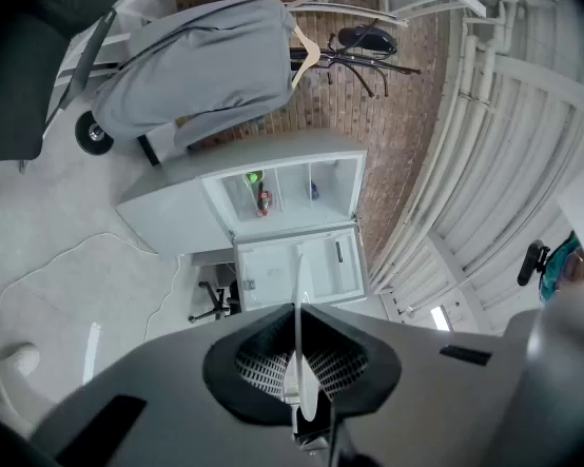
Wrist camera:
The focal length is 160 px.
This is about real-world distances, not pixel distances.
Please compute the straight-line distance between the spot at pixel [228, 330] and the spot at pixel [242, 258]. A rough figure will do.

Somewhere around 36in.

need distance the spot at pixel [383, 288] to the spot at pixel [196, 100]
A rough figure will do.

The distance is about 150in.

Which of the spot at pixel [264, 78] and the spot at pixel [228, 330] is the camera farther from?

The spot at pixel [264, 78] lies farther out.

